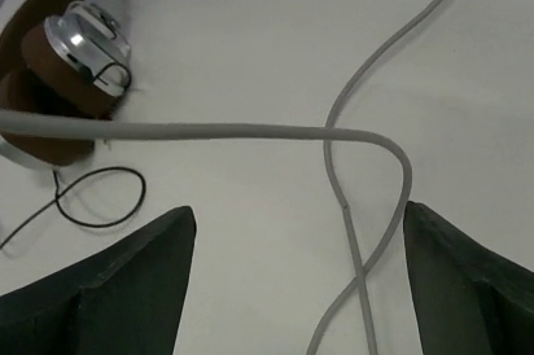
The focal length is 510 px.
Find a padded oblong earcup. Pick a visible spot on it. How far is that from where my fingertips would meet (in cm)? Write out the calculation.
Where the fingertips would meet: at (298, 218), depth ≈ 14.9 cm
Padded oblong earcup: at (52, 70), depth ≈ 35.6 cm
Forward = object depth - fingertip depth = 35.6 - 14.9 = 20.7 cm
Right of the fingertips ≈ -17.9 cm
Down from the fingertips ≈ -7.6 cm
Total distance = √(forward² + right² + down²) = √(20.7² + (-17.9)² + (-7.6)²) = 28.4 cm
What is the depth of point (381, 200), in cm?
26.7
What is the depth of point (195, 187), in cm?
33.5
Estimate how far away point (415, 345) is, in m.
0.234
